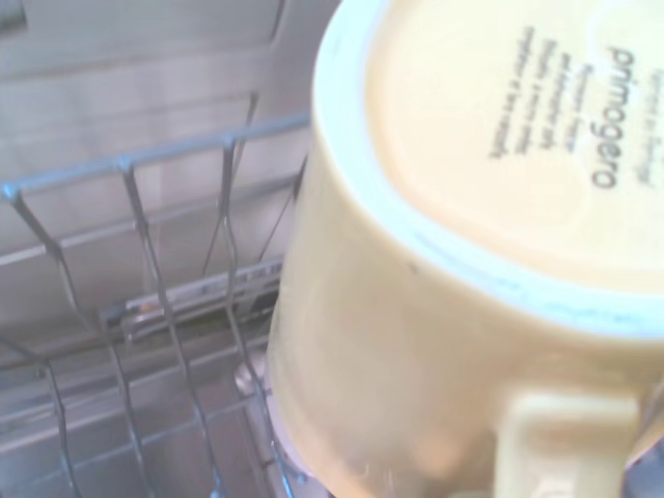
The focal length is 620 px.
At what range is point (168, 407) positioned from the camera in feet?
1.940

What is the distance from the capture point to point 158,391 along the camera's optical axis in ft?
1.944

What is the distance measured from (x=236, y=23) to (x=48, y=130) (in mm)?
107

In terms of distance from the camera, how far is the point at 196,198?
1.455 ft

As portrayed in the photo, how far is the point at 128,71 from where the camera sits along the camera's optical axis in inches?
11.22

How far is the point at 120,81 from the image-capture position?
0.950 ft

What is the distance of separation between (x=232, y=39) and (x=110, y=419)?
40.9 centimetres

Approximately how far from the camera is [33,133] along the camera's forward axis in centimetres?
30.2

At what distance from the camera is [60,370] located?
559 mm

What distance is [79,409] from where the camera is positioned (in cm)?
56.4

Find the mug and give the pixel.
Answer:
(415, 311)

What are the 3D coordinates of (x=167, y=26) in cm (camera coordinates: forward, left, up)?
(26.7, 7.4, 9.6)

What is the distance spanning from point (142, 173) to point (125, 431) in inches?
11.66

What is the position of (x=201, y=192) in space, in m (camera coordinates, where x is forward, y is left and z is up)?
(0.434, 0.097, 0.042)

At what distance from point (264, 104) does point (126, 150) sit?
0.264ft

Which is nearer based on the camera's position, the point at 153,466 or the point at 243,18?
the point at 243,18

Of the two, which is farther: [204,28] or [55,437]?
[55,437]

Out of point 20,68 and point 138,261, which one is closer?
point 20,68
